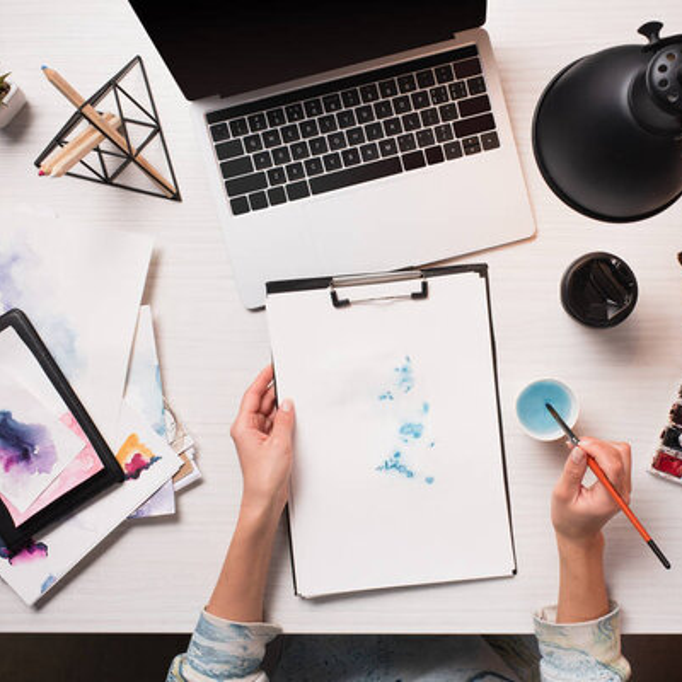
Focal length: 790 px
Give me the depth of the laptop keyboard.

~76.4 centimeters

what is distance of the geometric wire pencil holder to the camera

~80.0 centimeters

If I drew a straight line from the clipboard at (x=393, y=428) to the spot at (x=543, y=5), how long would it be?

~45.0 centimeters

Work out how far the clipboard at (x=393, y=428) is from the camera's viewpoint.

~75.9 centimeters

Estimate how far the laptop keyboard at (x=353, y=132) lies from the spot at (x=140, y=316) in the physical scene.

~28.1 centimeters

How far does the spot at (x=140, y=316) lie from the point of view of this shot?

~79.3 centimeters

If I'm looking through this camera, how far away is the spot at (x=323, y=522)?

~75.8 centimeters

